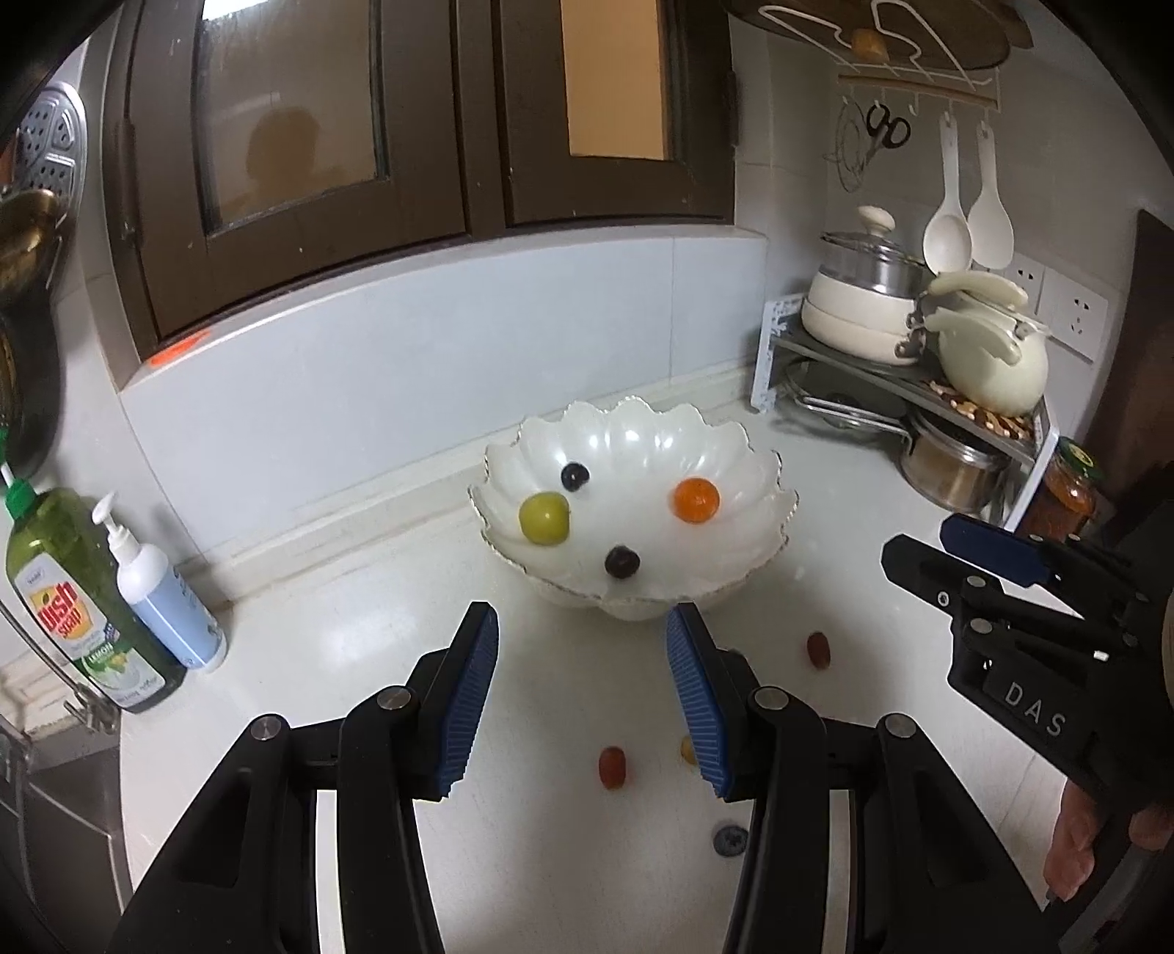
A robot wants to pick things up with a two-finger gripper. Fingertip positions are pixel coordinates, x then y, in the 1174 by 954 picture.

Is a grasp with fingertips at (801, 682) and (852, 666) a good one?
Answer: No

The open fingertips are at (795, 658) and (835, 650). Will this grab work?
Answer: Yes

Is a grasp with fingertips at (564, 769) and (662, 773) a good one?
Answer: Yes

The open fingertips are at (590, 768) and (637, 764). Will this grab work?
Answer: Yes

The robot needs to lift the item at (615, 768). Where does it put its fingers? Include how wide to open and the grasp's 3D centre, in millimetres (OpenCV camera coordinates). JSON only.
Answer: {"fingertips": [[583, 771], [643, 770]], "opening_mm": 39, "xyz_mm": [20, 176, 254]}

